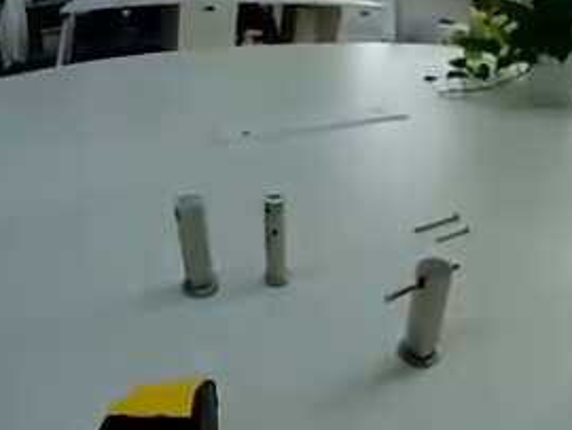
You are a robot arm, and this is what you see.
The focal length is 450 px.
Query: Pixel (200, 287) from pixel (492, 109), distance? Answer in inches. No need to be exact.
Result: Best guess: 26 in.
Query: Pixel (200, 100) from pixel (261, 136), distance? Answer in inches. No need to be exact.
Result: Best guess: 7 in.
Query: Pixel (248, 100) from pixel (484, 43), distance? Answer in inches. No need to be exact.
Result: Best guess: 19 in.
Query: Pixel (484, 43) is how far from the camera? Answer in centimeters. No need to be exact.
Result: I'd say 77 cm.
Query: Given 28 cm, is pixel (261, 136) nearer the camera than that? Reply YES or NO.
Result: NO
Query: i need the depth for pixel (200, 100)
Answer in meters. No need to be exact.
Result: About 0.68 m from the camera.
